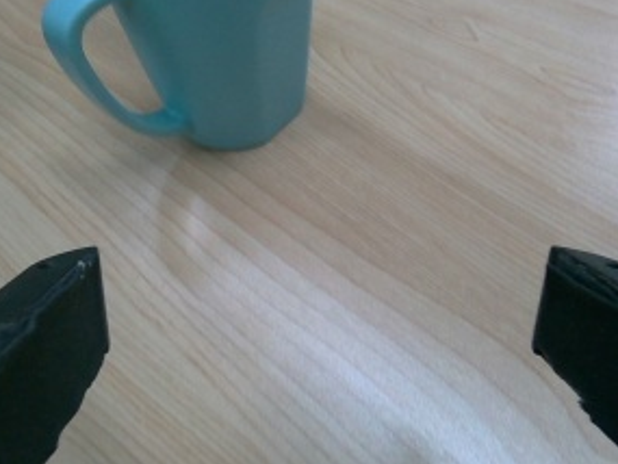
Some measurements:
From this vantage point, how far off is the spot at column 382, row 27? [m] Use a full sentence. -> The spot at column 382, row 27 sits 0.280 m from the camera.
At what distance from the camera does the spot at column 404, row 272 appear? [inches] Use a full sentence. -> The camera sees the spot at column 404, row 272 at a depth of 7.6 in.
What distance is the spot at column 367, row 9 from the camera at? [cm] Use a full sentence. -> Seen from the camera, the spot at column 367, row 9 lies at a depth of 28.9 cm.
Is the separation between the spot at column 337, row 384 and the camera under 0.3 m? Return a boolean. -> true
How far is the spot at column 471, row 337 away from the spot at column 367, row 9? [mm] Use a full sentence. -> Measured in 3D, the distance from the spot at column 471, row 337 to the spot at column 367, row 9 is 208 mm.
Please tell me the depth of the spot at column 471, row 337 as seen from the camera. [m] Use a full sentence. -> The range from the camera to the spot at column 471, row 337 is 0.177 m.
